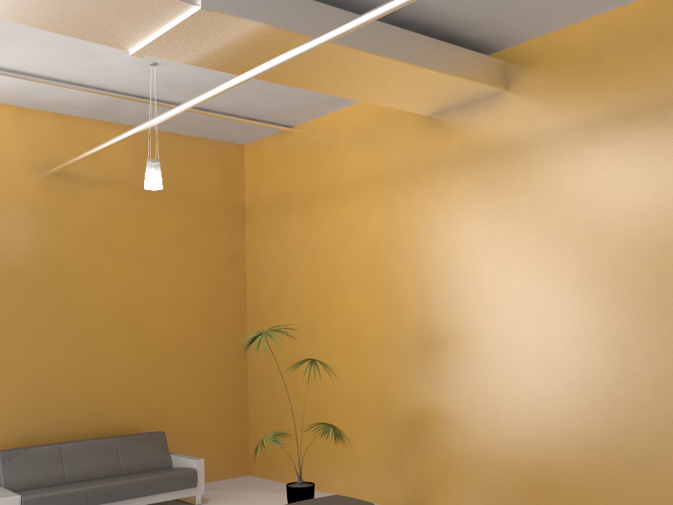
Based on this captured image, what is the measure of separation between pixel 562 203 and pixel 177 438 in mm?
5520

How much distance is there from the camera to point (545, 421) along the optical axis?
657cm

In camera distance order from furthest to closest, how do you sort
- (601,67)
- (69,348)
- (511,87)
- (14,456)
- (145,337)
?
(145,337), (69,348), (14,456), (511,87), (601,67)

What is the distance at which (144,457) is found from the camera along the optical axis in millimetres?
8420

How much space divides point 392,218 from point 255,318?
2793 millimetres

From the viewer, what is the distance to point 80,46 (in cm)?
667

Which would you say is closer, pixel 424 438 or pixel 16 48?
pixel 16 48

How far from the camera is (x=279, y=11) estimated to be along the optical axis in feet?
17.3

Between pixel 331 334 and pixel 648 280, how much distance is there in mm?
3867

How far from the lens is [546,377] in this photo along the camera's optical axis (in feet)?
21.6

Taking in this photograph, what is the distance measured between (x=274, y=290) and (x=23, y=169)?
11.0 feet

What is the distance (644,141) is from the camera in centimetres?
602

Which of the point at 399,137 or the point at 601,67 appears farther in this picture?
the point at 399,137

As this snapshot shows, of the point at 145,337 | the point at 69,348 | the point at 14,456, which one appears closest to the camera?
the point at 14,456

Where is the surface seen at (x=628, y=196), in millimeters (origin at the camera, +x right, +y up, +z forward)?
(2379, 458, 6098)

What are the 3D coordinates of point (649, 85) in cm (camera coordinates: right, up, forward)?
(252, 134, 601)

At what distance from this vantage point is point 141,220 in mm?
9201

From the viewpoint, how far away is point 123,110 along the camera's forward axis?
8592 mm

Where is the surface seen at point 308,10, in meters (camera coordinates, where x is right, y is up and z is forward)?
(-0.21, 1.78, 5.47)

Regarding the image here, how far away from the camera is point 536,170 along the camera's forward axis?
6766 millimetres

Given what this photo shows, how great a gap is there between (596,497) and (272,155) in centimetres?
577

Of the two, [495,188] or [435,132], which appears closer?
[495,188]

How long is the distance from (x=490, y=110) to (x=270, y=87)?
2.36 meters
